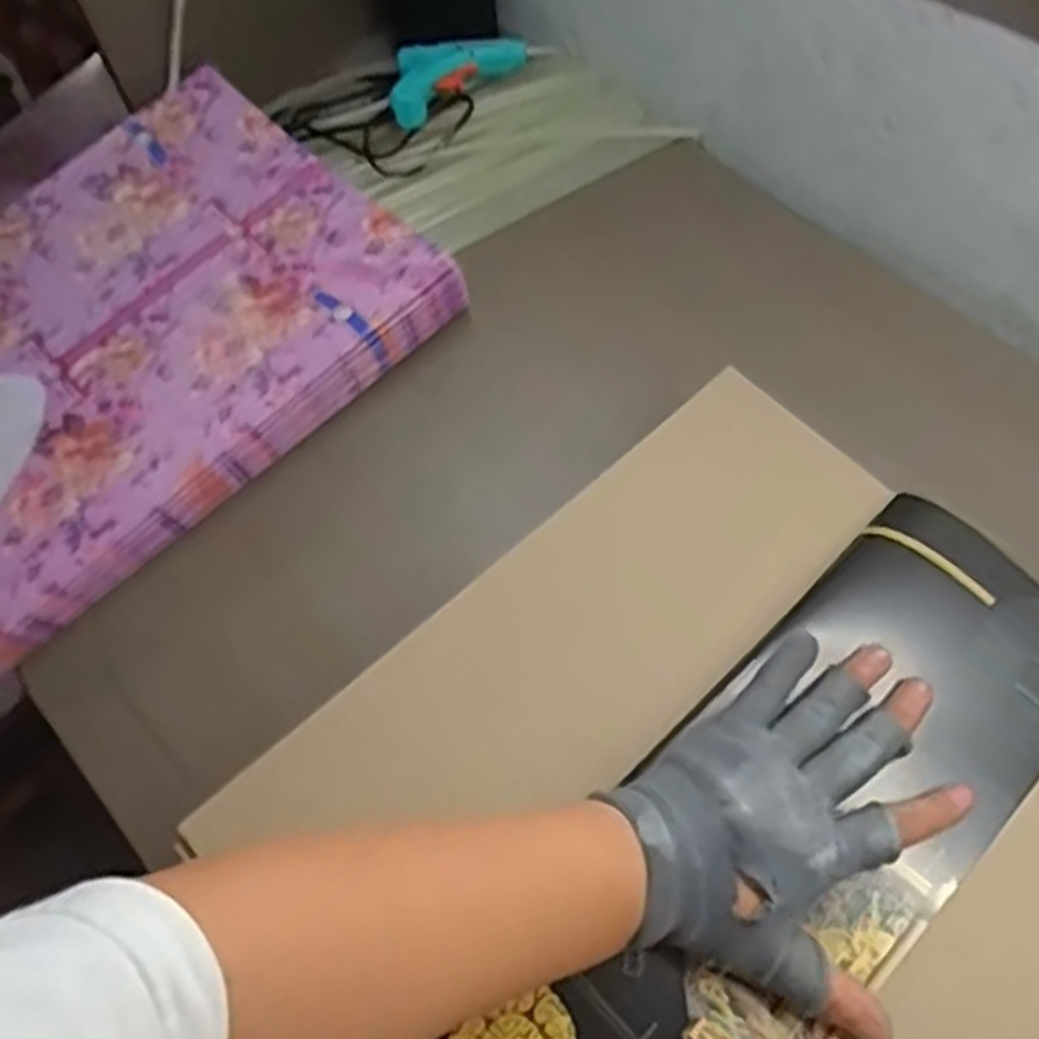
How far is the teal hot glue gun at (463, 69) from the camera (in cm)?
75.7
